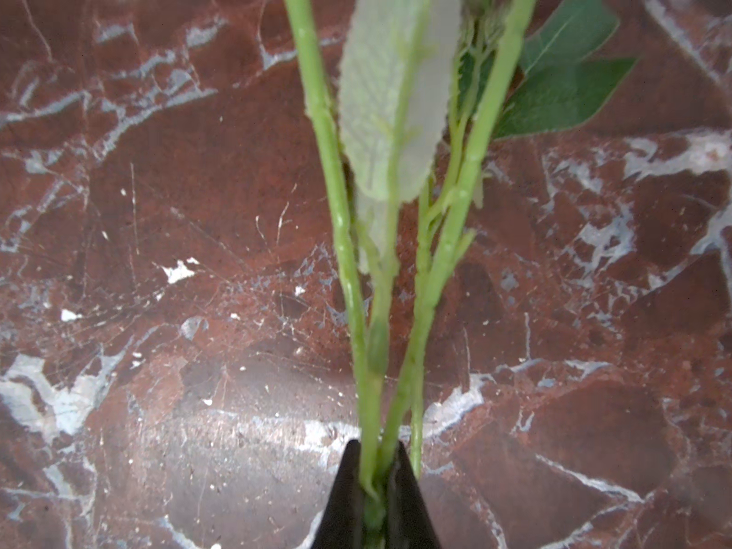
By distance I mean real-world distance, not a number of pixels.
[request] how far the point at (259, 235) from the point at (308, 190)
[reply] 2.8 cm
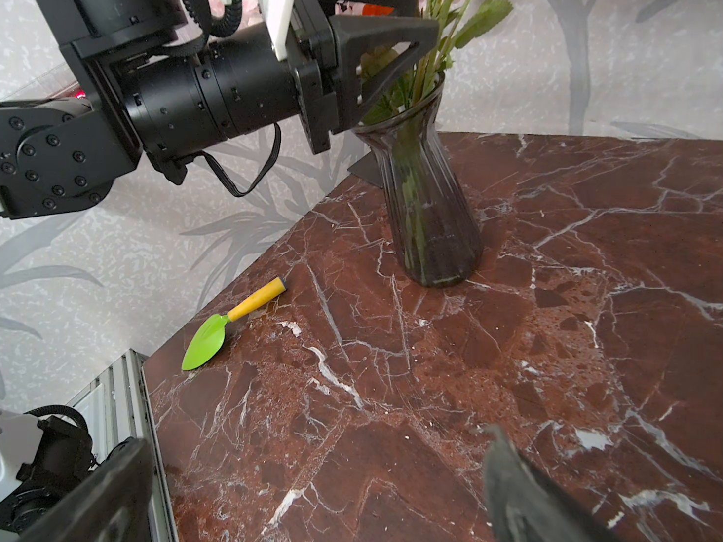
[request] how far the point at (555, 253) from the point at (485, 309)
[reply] 10.1 cm
